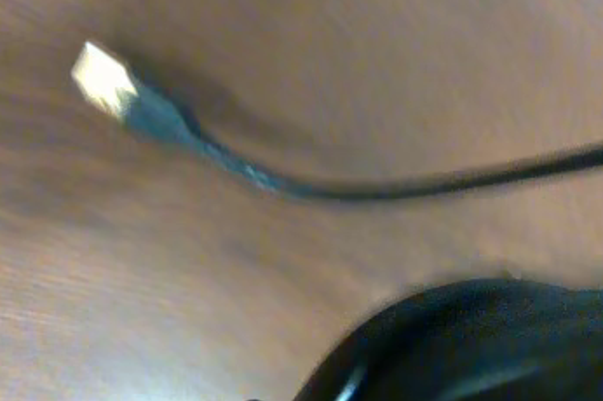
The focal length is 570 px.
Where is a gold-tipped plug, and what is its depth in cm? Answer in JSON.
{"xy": [100, 74], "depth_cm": 16.3}
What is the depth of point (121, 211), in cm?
17.5
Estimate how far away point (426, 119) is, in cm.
22.9
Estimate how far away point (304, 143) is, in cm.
20.3
